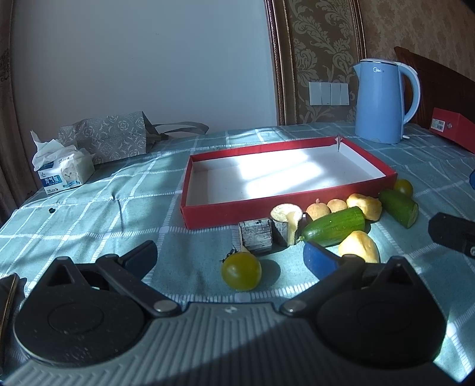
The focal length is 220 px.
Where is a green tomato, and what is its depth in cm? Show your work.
Position in the image: (241, 270)
Edge pixels: (227, 285), (255, 256)
Size in pixels = √((255 − 227)² + (285 − 256)²) = 40 px
True size ≈ 3.4 cm
Distance from the camera = focal length × true size ÷ size in pixels = 220 × 3.4 ÷ 40 = 18.7 cm
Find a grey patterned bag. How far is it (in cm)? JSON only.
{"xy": [113, 137], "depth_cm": 53.6}
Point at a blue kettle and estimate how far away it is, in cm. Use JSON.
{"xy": [383, 101], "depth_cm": 45.2}
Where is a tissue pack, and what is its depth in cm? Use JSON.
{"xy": [64, 171], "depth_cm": 41.4}
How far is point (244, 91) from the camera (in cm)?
76.2
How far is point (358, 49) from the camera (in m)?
0.635
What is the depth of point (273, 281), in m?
0.187
